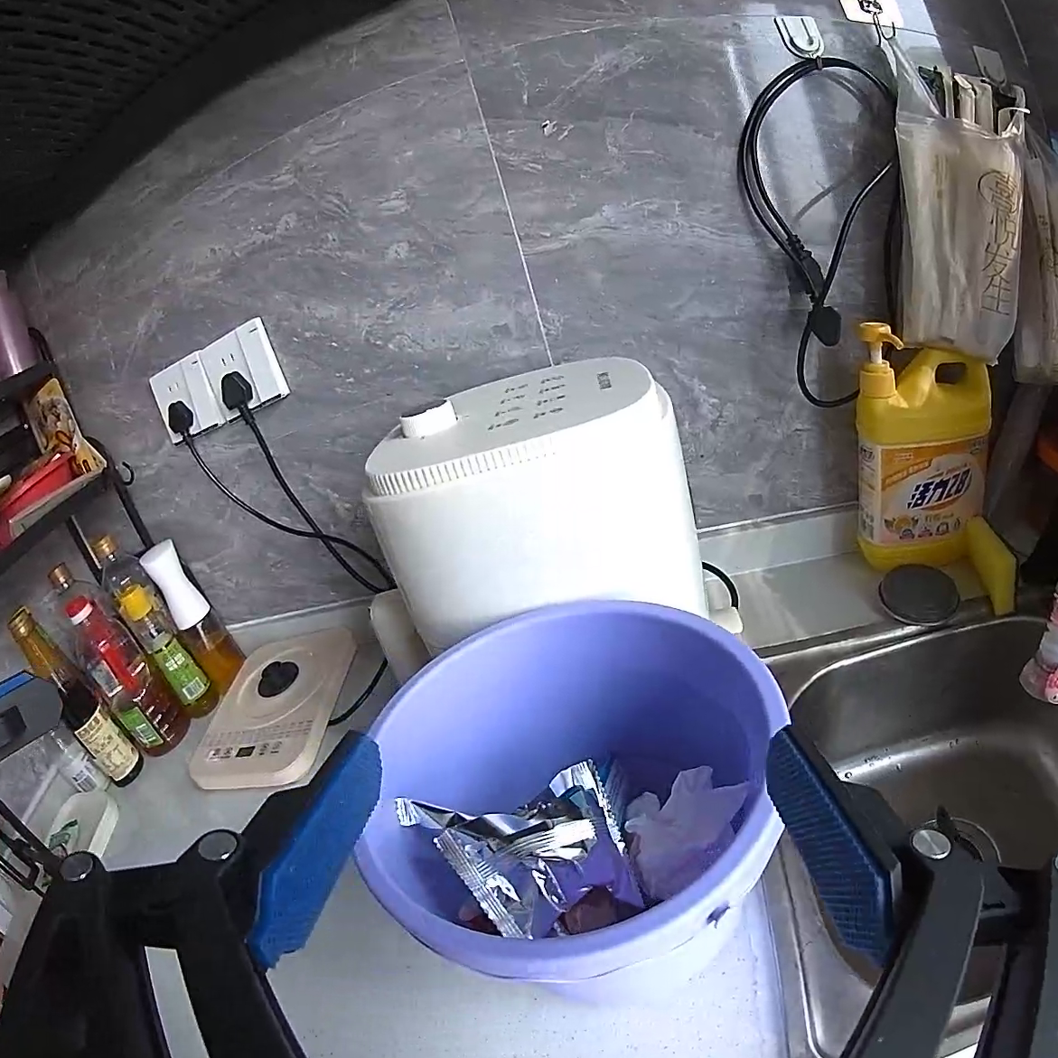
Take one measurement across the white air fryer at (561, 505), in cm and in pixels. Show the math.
True size ≈ 18.0 cm
Endpoints: (380, 544), (684, 479)
Apparent size = √((684 - 380)² + (544 - 479)²) = 311 px
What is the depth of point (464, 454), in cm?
27.8
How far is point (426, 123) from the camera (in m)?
0.339
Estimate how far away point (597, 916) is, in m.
0.200
